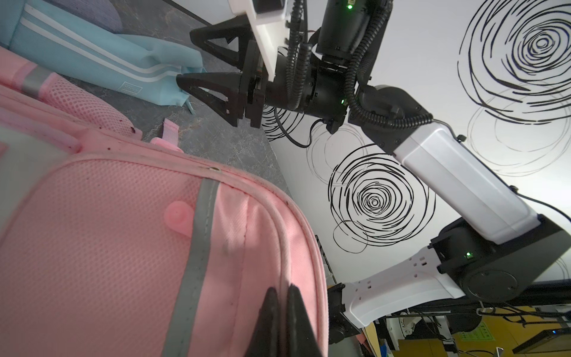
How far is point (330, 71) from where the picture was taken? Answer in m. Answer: It's about 0.237m away.
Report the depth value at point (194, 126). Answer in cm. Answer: About 39.9cm.
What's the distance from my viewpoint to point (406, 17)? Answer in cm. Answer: Roughly 51.4cm.
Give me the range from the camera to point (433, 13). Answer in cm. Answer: That's 49.4cm.
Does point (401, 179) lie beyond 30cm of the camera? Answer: yes
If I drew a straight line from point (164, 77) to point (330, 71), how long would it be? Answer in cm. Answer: 24.0cm
